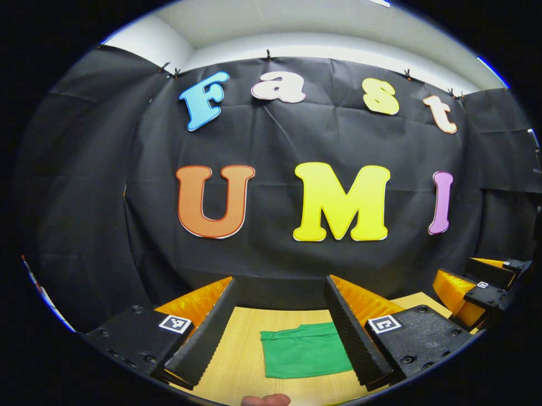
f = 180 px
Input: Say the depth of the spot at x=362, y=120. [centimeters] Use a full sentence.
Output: The estimated depth of the spot at x=362, y=120 from the camera is 57.0 cm.
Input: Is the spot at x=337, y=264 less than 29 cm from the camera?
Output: No
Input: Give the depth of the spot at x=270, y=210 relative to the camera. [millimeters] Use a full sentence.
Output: Measured from the camera, the spot at x=270, y=210 is 594 mm away.
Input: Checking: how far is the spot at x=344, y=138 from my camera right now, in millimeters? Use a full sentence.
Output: The spot at x=344, y=138 is at a depth of 575 mm.
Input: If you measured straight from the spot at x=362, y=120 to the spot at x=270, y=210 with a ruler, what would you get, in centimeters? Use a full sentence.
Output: The estimated distance from the spot at x=270, y=210 to the spot at x=362, y=120 is 53.1 cm.
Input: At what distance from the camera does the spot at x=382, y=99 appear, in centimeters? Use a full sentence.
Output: The spot at x=382, y=99 sits 55.3 cm from the camera.
